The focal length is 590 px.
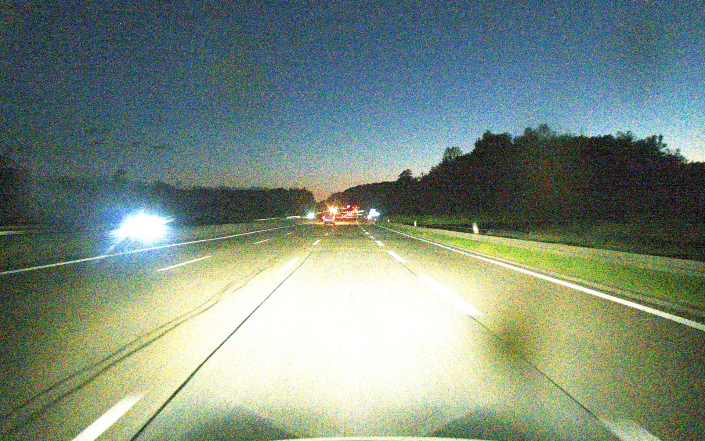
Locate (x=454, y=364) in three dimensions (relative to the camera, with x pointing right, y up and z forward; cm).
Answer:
(104, -153, 644)

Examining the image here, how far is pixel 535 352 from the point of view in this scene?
7.08 metres

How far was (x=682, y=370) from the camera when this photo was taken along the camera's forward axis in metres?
6.33

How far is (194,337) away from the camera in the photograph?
7.70 metres

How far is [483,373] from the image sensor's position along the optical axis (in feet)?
19.6

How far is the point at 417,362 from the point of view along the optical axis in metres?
6.49

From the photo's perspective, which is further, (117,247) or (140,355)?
(117,247)

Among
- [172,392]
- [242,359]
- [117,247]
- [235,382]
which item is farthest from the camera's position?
[117,247]

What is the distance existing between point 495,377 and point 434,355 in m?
1.05

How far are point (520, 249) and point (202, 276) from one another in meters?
12.8

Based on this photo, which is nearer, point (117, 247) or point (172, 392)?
point (172, 392)

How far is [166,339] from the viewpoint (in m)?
7.66

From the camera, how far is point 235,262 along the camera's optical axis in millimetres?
20633

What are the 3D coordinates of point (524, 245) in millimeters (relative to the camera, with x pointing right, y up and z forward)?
(6255, -1022, 22340)

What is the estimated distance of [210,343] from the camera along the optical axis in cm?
734

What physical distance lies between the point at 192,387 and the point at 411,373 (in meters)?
2.15

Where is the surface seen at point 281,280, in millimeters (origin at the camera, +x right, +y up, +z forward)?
(-1913, -1512, 14851)

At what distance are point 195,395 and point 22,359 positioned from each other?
266cm

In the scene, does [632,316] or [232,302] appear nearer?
[632,316]

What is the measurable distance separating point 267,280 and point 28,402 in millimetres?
9921

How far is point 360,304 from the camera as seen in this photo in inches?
426

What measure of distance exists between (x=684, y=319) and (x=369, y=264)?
11.6 metres

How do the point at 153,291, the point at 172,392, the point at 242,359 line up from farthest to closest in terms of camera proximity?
the point at 153,291, the point at 242,359, the point at 172,392
